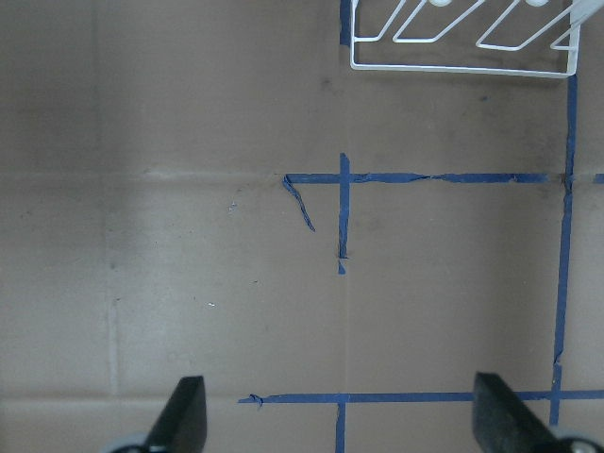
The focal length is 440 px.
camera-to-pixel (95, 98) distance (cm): 44.8
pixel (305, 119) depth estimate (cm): 45.5
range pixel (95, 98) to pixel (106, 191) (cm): 9.5
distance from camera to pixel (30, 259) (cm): 46.3
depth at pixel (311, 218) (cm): 46.5
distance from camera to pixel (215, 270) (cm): 46.8
